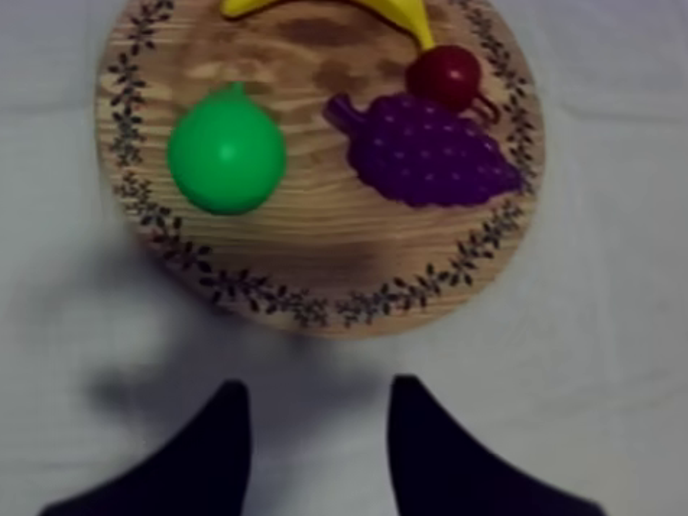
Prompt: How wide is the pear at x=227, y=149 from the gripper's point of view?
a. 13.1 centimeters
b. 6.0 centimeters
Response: b

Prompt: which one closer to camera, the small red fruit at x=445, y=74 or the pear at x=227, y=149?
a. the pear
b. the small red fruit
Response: a

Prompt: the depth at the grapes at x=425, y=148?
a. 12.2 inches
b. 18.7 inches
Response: a

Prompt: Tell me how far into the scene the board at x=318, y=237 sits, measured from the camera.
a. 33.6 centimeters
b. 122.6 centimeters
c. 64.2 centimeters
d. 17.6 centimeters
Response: a

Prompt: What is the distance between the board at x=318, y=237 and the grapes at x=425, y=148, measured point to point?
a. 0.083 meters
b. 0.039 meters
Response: a

